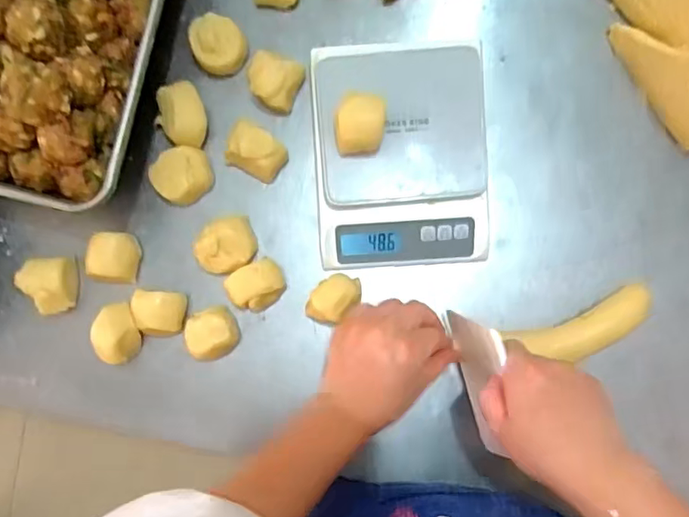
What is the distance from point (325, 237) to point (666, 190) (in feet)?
1.019

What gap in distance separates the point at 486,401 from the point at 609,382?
0.539 ft

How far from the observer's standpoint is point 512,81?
55.2cm

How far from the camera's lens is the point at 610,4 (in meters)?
0.548

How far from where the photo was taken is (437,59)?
1.660 ft

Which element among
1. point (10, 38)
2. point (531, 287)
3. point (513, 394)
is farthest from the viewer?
point (531, 287)

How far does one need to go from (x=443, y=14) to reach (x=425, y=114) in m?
0.113

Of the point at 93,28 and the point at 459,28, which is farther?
the point at 459,28

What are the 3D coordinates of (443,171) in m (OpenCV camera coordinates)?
(0.084, -0.070, 0.497)

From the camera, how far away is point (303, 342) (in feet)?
1.690

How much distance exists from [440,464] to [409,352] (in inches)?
6.20

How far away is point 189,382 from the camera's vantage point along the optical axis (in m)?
0.508

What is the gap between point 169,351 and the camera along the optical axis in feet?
1.702

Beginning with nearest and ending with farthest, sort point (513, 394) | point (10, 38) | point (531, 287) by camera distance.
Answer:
point (513, 394), point (10, 38), point (531, 287)

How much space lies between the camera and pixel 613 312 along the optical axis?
50.7 centimetres

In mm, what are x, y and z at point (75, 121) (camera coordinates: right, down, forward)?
(-205, -101, 464)

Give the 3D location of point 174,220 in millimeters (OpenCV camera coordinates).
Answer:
(-157, -32, 544)

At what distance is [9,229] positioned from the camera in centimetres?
54.5

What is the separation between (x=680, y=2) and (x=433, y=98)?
0.213 m

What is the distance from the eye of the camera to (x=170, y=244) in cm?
54.6

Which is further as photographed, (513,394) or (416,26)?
(416,26)

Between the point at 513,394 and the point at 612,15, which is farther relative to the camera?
the point at 612,15

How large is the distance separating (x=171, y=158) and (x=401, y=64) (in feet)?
0.695
